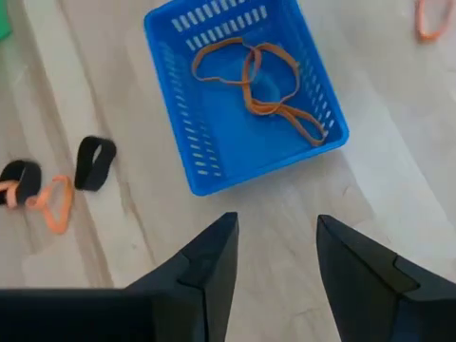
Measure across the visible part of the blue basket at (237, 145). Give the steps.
True size ≈ 11.2 cm
Edges: (167, 106), (317, 51)
Size in pixels = sqrt((317 - 167)^2 + (106 - 51)^2) = 160 px
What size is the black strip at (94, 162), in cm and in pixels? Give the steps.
True size ≈ 5.0 cm
Edges: (89, 190), (100, 138)
Size in pixels = sqrt((100 - 89)^2 + (190 - 138)^2) = 53 px
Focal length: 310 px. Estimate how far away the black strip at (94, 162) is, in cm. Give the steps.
Depth = focal length * true size / size in pixels = 310 * 5.0 / 53 = 29.2 cm
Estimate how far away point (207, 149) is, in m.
0.254
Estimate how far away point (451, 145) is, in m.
0.234
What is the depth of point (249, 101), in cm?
26.2
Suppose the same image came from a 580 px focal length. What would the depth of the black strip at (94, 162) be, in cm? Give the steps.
Depth = focal length * true size / size in pixels = 580 * 5.0 / 53 = 54.7 cm
